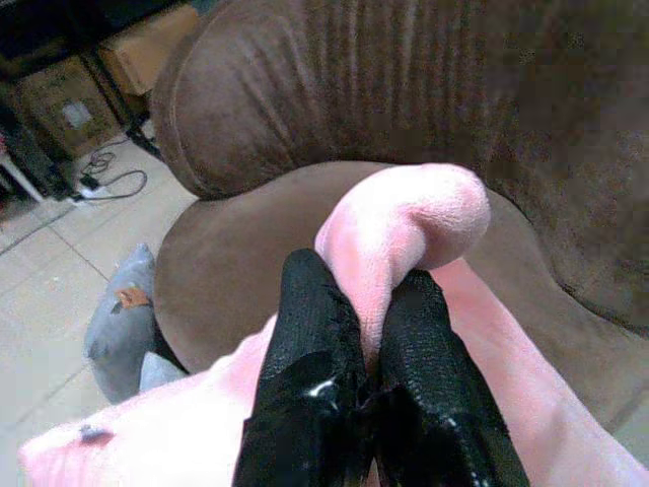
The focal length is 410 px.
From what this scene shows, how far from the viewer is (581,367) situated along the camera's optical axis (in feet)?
1.484

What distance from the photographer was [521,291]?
523 millimetres

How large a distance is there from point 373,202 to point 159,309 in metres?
0.652

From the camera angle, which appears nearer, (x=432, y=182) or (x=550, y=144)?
(x=432, y=182)

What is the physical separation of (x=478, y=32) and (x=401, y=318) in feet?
2.147

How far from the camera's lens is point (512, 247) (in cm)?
58.4

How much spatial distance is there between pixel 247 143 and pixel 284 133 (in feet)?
0.246

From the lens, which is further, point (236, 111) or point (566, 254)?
point (236, 111)

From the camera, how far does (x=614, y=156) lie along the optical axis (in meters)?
0.422

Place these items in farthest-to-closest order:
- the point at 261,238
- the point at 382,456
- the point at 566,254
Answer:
the point at 261,238 > the point at 566,254 > the point at 382,456

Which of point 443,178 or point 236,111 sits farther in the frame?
point 236,111

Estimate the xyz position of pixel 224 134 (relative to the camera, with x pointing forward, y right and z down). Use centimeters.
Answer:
(76.2, -18.5, -19.4)

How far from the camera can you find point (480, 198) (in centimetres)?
7.7

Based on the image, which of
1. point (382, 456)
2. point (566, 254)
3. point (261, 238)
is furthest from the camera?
point (261, 238)

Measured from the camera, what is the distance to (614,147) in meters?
0.423

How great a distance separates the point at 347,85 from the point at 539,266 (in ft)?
1.466

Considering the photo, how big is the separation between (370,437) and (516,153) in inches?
24.59

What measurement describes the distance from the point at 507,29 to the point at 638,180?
295mm

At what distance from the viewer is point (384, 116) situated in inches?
29.11

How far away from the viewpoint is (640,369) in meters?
0.460

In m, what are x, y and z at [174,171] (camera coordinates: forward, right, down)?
(0.791, -0.288, -0.130)

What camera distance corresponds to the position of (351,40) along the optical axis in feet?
2.336

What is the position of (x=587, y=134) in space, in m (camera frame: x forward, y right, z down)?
(0.460, 0.297, -0.118)
